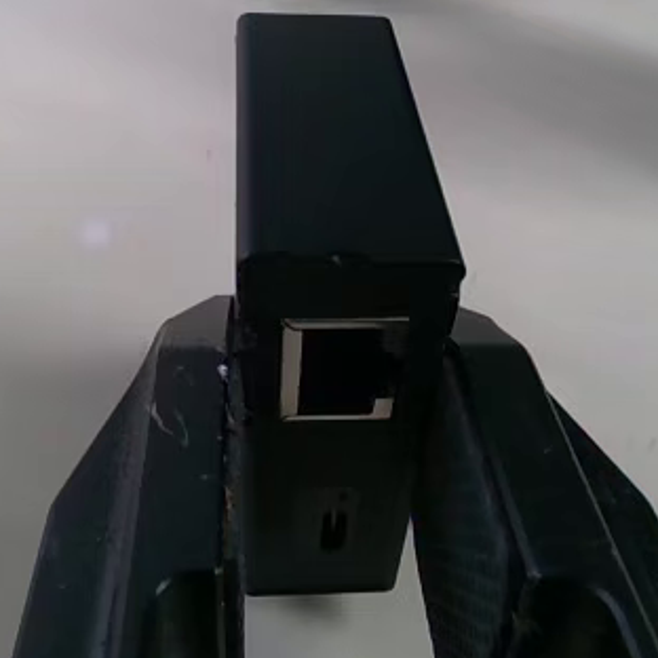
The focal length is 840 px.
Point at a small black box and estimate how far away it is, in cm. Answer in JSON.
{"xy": [351, 266], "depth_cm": 7.2}
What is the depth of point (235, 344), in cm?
8.1
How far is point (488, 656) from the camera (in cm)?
6.5
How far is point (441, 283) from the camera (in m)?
0.073
